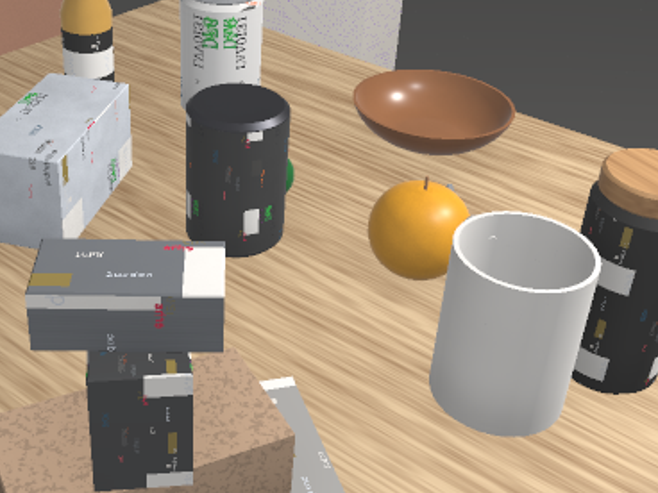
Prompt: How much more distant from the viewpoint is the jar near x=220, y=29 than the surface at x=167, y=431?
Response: By about 17.0 in.

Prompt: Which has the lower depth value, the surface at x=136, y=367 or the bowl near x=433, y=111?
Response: It looks like the surface at x=136, y=367 is nearer.

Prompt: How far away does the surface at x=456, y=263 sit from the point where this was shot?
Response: Somewhere near 21.3 in.

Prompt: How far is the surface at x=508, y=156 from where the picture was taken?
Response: About 34.0 in from the camera.

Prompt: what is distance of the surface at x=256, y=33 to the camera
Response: Somewhere near 33.2 in.

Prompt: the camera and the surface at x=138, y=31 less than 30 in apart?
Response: Nope

